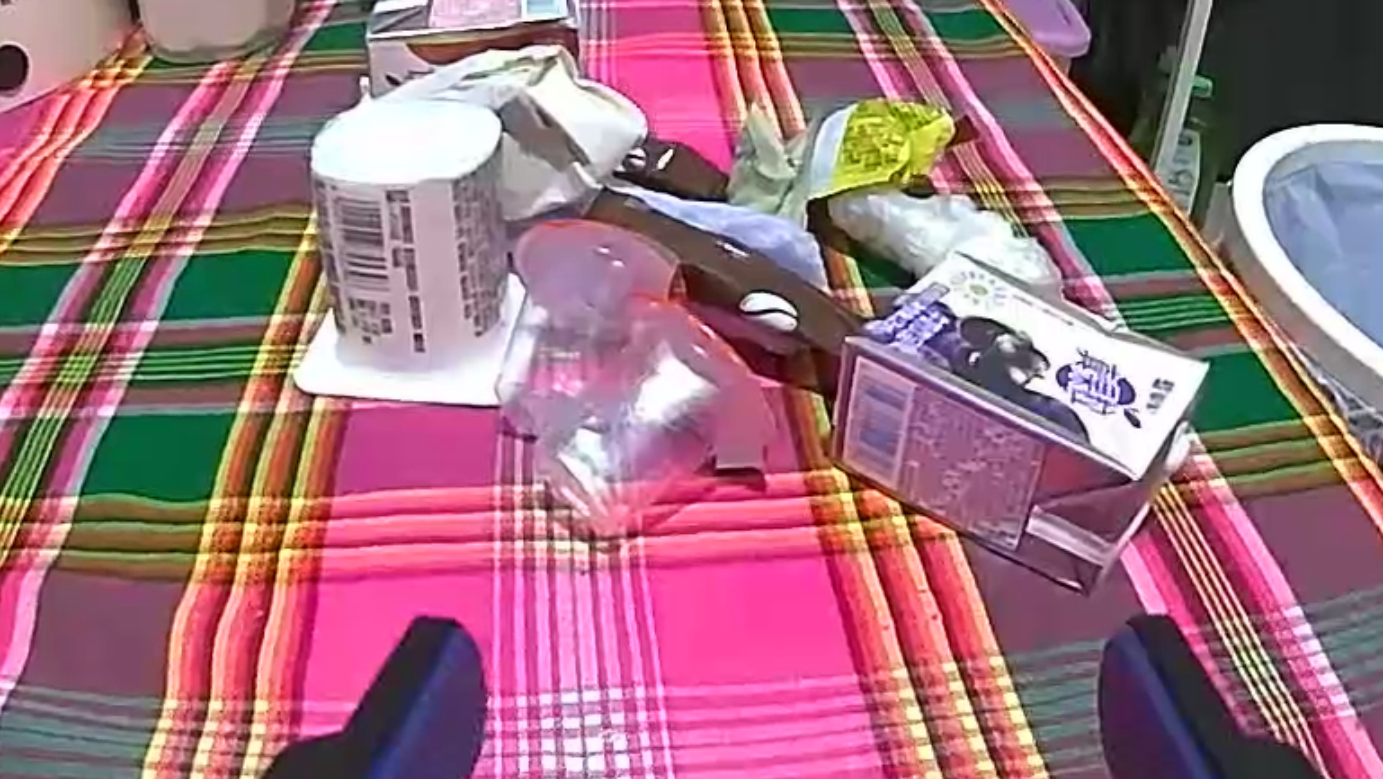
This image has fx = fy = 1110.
**Question:** To set a cup down as far from the white paper cup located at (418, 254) as possible, which side of the image should it go on, right or left?
**Answer:** right

**Question:** Which way must the camera pan, left or right, for the white paper cup to arrive at the middle of the frame?
**Answer:** left

